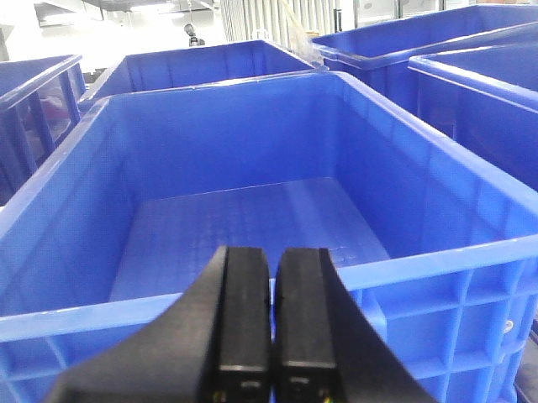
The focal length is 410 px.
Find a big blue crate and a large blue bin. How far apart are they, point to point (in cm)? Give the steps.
Big blue crate: at (181, 67), depth ≈ 93.5 cm
Large blue bin: at (479, 92), depth ≈ 46.3 cm
Gap across the image ≈ 44.6 cm
Depth gap = 93.5 − 46.3 = 47.2 cm
Distance = √(gap across the image² + depth gap²) = √(44.6² + 47.2²) = 64.9 cm
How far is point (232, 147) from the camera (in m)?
0.585
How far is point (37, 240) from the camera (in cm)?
29.3
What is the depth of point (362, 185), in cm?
49.8
